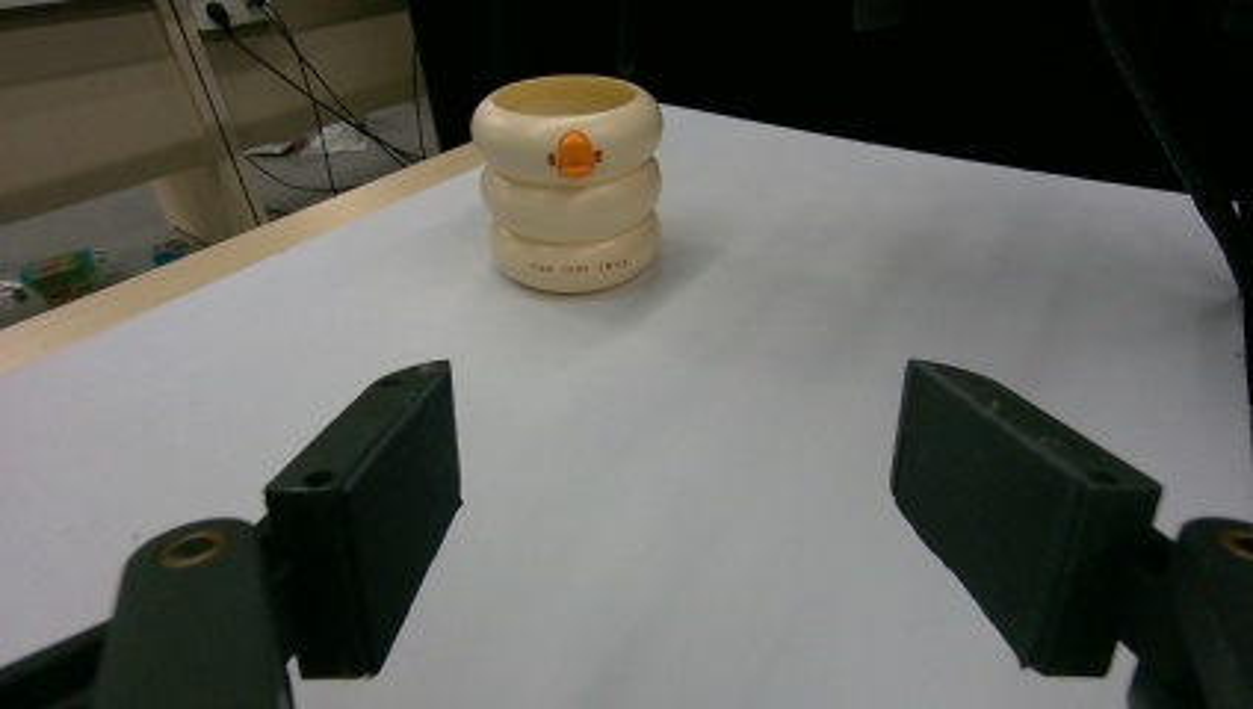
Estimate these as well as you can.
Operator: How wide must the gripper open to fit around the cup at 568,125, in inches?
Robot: I'd put it at 3.8 inches.
